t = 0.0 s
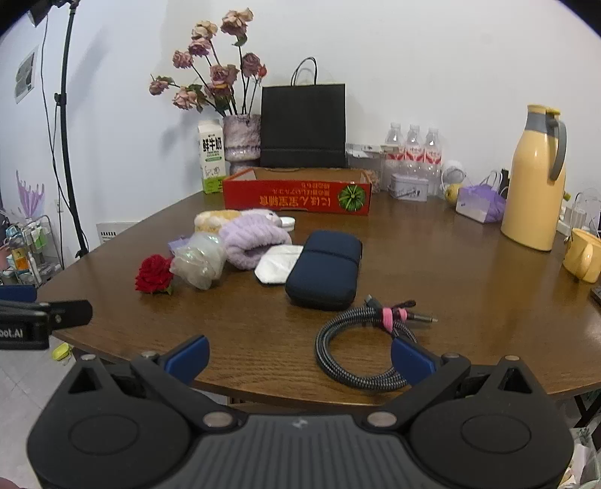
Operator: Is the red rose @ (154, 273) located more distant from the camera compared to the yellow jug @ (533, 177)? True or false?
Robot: False
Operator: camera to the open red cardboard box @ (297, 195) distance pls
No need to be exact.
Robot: 58 cm
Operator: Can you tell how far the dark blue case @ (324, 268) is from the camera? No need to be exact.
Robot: 30 cm
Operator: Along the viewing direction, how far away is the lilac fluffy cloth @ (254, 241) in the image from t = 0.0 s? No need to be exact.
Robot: 34 cm
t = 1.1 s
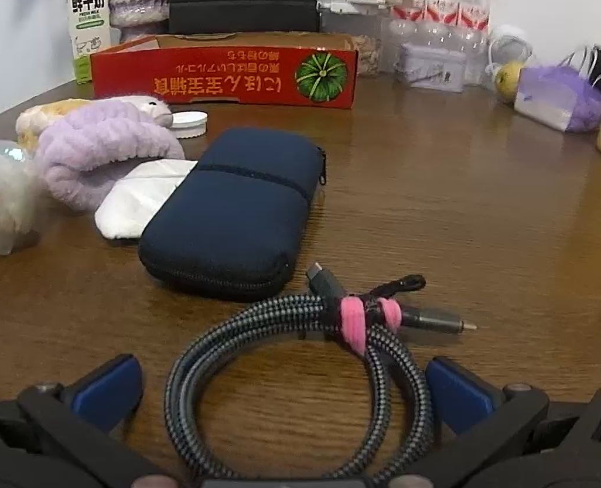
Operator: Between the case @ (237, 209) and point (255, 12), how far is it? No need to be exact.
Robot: 57 cm
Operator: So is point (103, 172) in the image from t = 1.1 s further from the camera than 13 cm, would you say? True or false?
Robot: True
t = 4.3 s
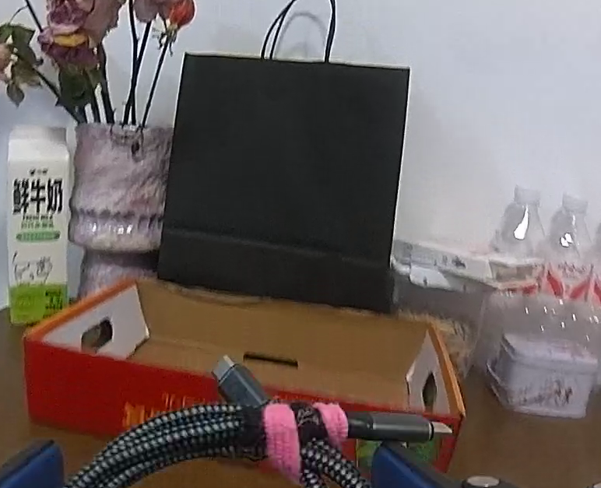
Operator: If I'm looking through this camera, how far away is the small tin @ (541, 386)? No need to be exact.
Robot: 56 cm
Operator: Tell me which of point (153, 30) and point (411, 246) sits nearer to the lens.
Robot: Point (411, 246)
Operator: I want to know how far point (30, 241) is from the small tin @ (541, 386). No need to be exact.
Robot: 59 cm
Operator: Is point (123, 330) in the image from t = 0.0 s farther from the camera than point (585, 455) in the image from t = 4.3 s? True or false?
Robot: False
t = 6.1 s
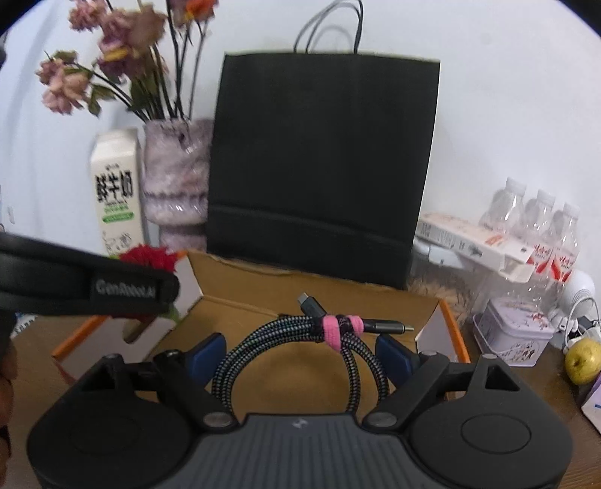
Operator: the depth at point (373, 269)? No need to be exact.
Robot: 31 cm
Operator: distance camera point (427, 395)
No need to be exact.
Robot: 7 cm
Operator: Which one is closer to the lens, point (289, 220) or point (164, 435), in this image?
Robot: Point (164, 435)
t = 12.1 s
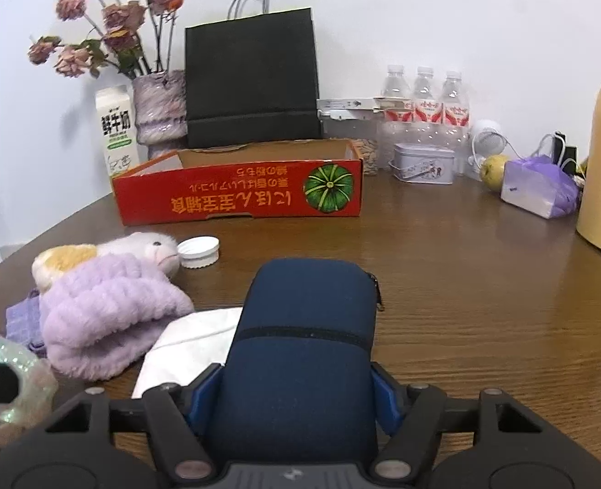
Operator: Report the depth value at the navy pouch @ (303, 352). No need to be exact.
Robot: 12 cm
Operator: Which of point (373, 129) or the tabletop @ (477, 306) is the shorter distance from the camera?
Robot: The tabletop @ (477, 306)
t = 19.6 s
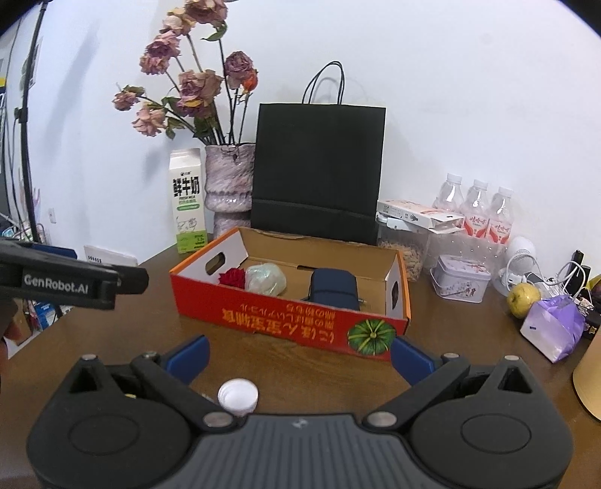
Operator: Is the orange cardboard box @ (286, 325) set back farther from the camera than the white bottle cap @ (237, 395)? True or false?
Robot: True
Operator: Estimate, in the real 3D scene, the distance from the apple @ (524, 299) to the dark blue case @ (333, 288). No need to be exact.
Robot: 37 cm
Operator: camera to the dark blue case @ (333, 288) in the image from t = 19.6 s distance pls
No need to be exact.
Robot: 41 cm
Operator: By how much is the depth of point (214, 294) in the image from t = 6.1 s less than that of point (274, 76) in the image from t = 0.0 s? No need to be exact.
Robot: 39 cm
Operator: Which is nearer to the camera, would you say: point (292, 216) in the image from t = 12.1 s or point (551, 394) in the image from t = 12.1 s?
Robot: Point (551, 394) in the image from t = 12.1 s
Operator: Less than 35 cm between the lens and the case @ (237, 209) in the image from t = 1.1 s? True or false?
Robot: True
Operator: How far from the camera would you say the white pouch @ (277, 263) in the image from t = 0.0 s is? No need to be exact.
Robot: 34 cm
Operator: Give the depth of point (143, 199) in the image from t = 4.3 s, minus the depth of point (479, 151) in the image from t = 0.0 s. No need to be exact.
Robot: -10 cm
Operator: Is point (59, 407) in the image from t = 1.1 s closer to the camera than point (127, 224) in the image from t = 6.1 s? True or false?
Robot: True
